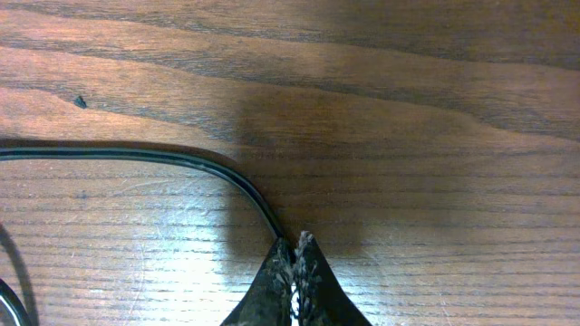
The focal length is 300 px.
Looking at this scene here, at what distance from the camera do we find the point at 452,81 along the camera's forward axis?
0.302ft

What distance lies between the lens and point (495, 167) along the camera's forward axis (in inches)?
3.73

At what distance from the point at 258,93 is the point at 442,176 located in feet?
0.216

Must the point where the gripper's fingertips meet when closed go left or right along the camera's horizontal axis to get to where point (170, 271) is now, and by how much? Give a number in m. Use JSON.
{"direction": "left", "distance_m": 0.042}

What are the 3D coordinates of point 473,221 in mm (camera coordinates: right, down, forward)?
(62, 20, 97)

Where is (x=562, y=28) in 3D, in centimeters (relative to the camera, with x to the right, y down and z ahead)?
(8.3, -4.0, 8.9)

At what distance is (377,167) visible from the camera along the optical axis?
9.7 centimetres

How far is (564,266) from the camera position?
98mm

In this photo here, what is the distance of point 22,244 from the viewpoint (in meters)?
0.107

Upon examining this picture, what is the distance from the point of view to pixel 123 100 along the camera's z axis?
0.322 ft

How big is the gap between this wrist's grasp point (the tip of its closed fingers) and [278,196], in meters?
0.024

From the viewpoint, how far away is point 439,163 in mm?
95

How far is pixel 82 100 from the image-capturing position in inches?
3.89

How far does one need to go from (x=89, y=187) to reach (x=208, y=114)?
1.99 inches

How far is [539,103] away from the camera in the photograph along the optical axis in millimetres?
92

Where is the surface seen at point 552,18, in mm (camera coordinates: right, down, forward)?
(80, -43, 88)

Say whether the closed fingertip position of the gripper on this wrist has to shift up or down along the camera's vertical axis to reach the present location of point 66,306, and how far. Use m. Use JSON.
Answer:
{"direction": "down", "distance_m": 0.019}

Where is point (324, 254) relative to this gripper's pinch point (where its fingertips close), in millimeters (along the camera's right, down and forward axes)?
(13, -3, 6)

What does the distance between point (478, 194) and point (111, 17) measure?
0.437 feet

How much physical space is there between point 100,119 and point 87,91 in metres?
0.010

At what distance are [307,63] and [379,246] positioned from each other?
65 millimetres

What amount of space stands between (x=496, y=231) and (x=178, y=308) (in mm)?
114
